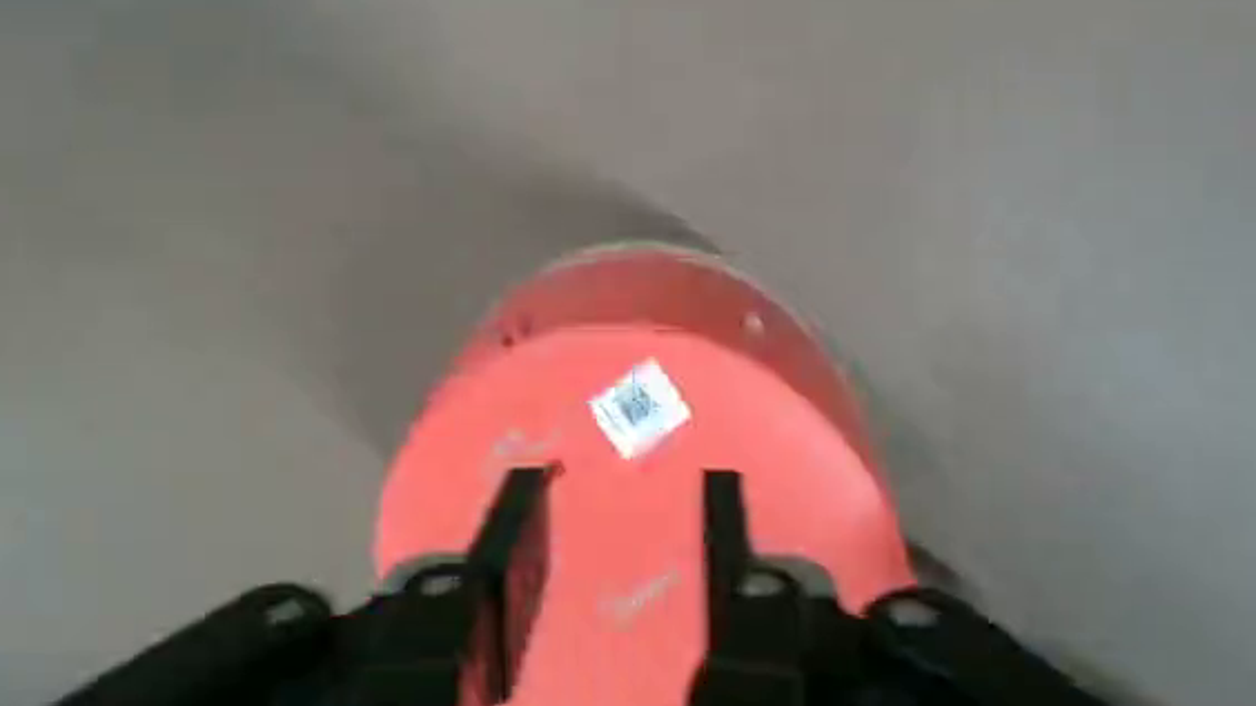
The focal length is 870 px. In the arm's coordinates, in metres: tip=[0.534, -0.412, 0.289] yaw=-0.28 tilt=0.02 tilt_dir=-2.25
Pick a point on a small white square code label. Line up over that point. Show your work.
Small white square code label: pixel (640, 410)
Where the gripper would land: (654, 346)
Error right in the image ≈ -0.005 m
Error up in the image ≈ -0.020 m
Image right, in the arm's axes = (cos(yaw), sin(yaw)) = (cos(-0.28), sin(-0.28)) = (0.961, -0.276)
Image up, in the arm's axes = (-sin(yaw), cos(yaw)) = (0.276, 0.961)
Move = error right × image right + error up × image up = -0.005 × (0.961, -0.276) + (-0.020) × (0.276, 0.961) = (-0.010, -0.018) m
Target = tip + move = (0.534, -0.412) + (-0.010, -0.018) = (0.524, -0.430) m
Distance to move = √((-0.010)² + (-0.018)²) = 0.021 m
Lined up before moving (within 0.02 m)? 0.021 ≥ 0.02, so no
